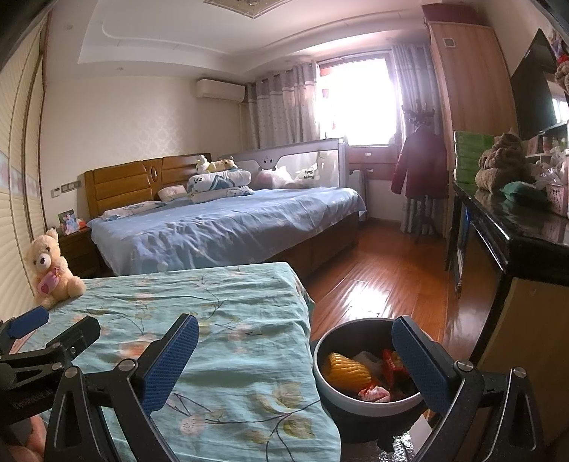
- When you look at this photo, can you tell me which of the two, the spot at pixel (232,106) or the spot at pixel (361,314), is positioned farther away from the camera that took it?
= spot at pixel (232,106)
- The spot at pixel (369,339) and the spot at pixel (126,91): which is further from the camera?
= spot at pixel (126,91)
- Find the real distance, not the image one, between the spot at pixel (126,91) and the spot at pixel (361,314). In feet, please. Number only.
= 10.9
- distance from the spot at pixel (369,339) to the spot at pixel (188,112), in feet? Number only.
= 11.0
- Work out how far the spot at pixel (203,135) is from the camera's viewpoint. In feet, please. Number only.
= 9.8
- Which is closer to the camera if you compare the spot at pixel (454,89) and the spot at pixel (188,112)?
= spot at pixel (454,89)
